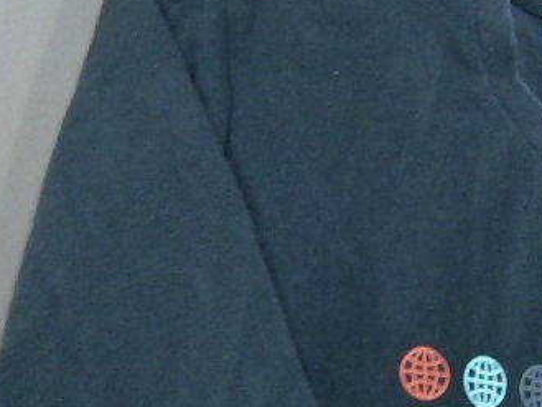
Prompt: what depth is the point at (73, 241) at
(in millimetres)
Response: The camera is 236 mm from the point at (73, 241).

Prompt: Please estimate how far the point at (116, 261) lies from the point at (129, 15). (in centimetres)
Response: About 8.4 cm apart.

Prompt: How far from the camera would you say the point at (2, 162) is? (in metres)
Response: It's 0.238 m away.

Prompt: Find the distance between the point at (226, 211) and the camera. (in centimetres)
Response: 25.1 cm.

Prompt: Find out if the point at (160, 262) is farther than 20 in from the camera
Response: no

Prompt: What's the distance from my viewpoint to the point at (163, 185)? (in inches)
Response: 9.8 in, roughly.

